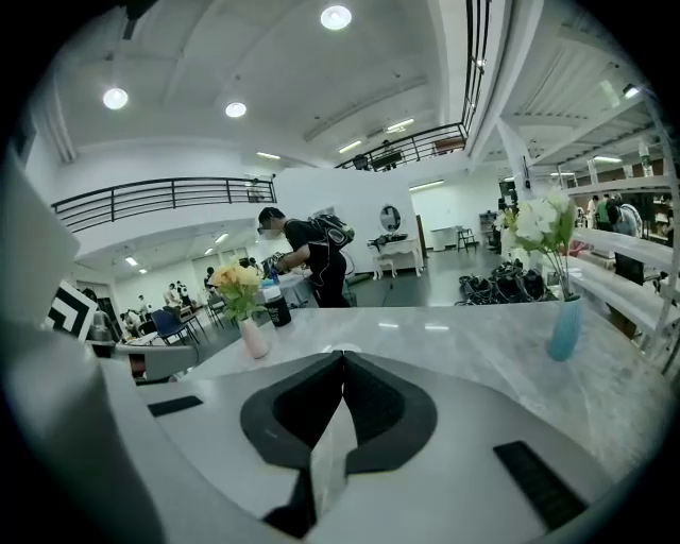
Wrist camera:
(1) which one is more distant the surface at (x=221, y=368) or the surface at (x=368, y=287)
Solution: The surface at (x=368, y=287)
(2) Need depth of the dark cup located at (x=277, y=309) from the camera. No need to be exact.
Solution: 0.6 meters
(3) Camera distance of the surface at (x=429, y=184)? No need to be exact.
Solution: 4.1 meters
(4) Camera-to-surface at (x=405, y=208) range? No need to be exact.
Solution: 3.1 meters
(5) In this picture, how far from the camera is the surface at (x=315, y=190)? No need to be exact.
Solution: 3.8 meters
